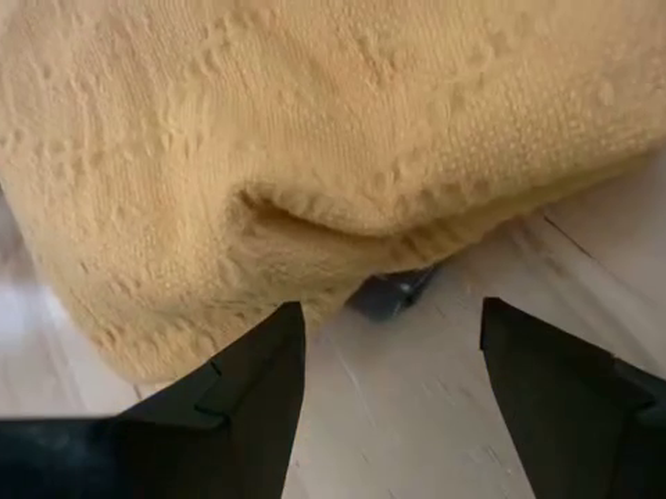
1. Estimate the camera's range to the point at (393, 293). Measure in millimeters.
157 millimeters.
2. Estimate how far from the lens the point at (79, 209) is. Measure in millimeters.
146 millimeters.
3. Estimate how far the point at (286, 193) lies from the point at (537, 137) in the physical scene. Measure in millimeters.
58 millimeters.
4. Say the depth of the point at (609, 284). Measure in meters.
0.134 meters.
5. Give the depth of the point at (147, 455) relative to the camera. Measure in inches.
1.5 inches.
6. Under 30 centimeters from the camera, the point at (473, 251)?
Yep.
